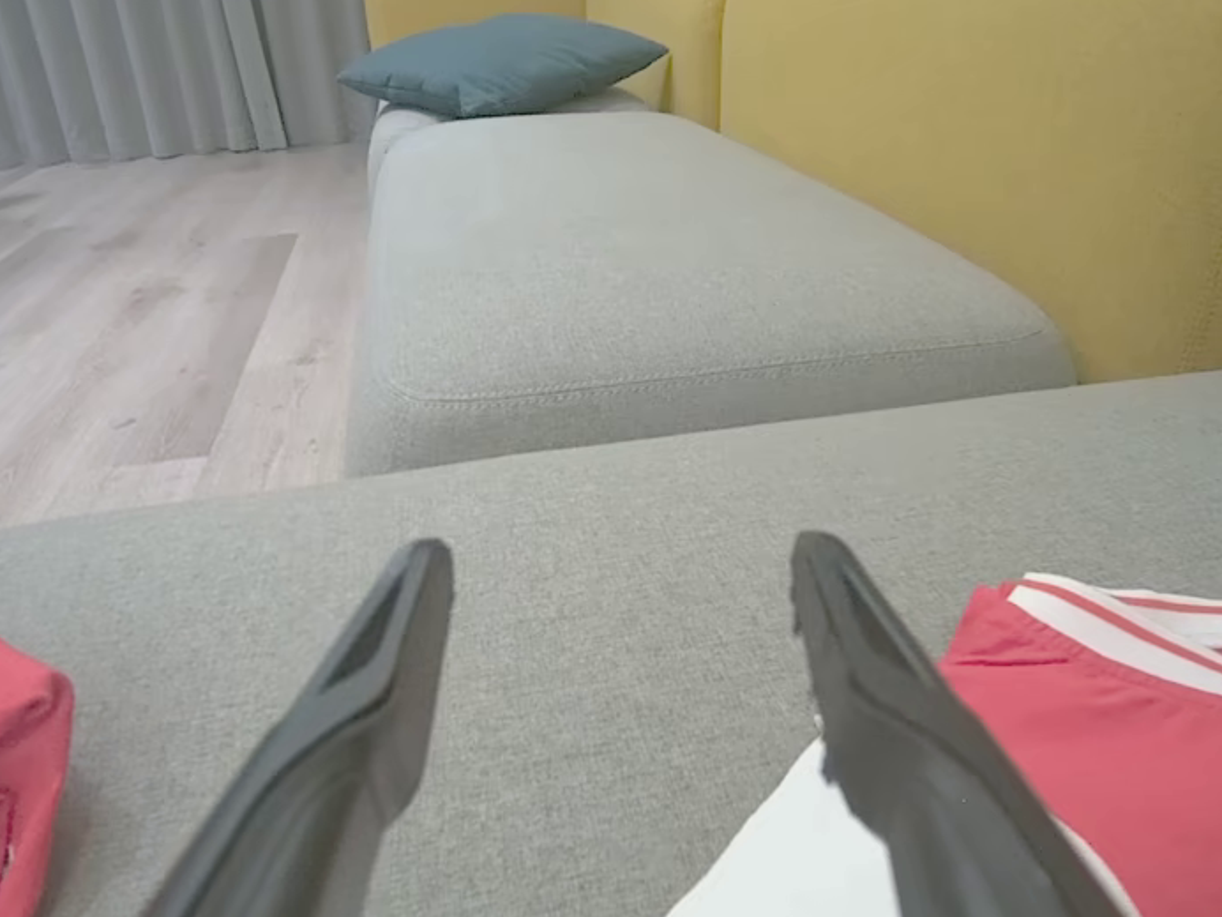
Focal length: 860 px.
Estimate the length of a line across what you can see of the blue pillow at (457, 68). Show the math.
Physical size ~ 65.4 cm
Edge pixels: (340, 79), (667, 50)
Apparent size = sqrt((667 - 340)**2 + (79 - 50)**2) = 328 px
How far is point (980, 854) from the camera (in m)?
0.07
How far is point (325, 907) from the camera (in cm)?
6.7
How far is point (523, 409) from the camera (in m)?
0.58
